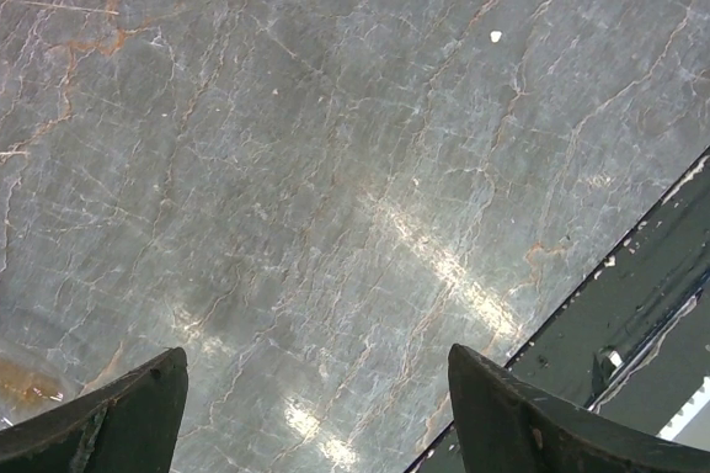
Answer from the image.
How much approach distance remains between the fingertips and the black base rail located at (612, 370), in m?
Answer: 0.086 metres
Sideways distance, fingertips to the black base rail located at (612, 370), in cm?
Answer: Right 19.4 centimetres
